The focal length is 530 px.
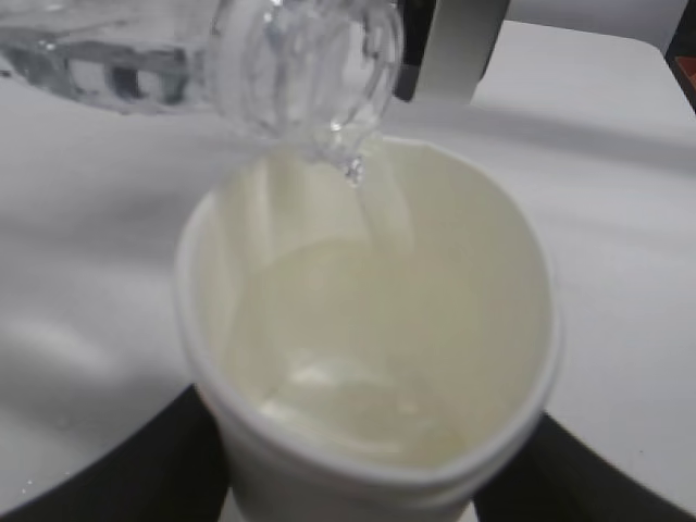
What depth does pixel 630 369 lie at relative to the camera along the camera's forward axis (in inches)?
8.49

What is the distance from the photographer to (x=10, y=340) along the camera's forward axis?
20.6 cm

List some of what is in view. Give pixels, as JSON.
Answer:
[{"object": "bottle", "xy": [299, 65]}, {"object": "cup", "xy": [370, 359]}]

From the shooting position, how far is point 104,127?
343 mm

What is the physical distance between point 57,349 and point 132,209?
0.306 ft

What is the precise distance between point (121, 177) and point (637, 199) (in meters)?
0.297

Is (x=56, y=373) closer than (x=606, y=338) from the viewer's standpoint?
Yes

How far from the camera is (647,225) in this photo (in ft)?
0.971

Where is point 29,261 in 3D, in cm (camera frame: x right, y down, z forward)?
(-14.2, 0.8, 24.2)

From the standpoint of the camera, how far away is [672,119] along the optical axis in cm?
41.0

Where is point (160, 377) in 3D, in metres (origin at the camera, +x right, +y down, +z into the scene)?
(-0.069, 0.050, 0.198)

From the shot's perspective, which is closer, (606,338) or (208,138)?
(606,338)

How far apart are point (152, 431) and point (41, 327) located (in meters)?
0.155

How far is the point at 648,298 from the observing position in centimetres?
24.9

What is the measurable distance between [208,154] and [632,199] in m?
0.253

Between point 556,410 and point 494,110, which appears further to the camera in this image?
point 494,110

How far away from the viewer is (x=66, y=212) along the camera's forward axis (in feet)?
0.892

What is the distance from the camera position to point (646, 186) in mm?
329
